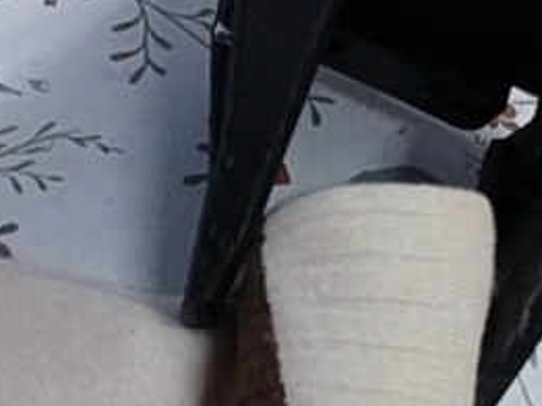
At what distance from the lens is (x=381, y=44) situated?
15.7cm

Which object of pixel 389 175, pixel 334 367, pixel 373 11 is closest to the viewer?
pixel 334 367

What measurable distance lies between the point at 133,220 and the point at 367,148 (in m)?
0.07

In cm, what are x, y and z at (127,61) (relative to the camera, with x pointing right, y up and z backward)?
(-3.5, 3.5, -16.8)

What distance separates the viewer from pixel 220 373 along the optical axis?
116mm

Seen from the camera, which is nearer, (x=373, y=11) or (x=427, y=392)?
(x=427, y=392)

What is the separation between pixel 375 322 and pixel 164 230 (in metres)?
0.06

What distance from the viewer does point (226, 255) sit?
11.3 cm

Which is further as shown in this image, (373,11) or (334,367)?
(373,11)

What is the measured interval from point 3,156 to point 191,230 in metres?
0.04

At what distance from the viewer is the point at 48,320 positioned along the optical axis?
0.372 ft

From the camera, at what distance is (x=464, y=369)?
0.329ft

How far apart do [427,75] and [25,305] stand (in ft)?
0.33

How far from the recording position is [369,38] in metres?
0.16

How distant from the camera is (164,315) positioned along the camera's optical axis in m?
0.12

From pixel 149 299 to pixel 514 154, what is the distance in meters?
0.09

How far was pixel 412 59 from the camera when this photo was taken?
15.8cm

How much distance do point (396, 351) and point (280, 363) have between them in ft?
0.05

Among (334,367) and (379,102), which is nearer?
(334,367)

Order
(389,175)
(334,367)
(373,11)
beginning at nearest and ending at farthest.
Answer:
1. (334,367)
2. (373,11)
3. (389,175)

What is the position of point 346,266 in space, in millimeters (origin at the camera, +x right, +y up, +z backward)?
(11, -9, -102)

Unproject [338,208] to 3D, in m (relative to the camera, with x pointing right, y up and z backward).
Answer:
(0.010, -0.001, -0.107)

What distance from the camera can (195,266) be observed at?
0.377 ft
